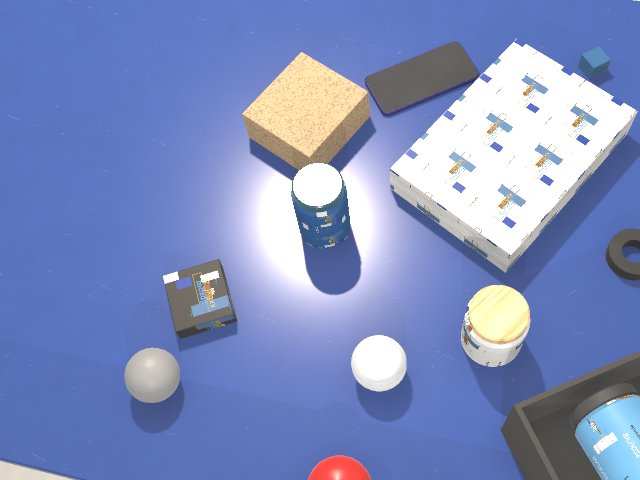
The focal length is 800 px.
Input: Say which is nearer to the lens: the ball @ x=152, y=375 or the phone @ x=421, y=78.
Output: ball
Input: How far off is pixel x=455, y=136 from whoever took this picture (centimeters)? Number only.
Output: 106.6
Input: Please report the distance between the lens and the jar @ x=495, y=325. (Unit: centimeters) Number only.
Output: 90.6
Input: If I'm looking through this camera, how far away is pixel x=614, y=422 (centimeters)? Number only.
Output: 82.4
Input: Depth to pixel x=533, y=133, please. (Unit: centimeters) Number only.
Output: 105.7
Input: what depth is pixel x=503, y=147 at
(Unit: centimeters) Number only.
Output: 105.2
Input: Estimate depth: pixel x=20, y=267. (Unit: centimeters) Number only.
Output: 110.1
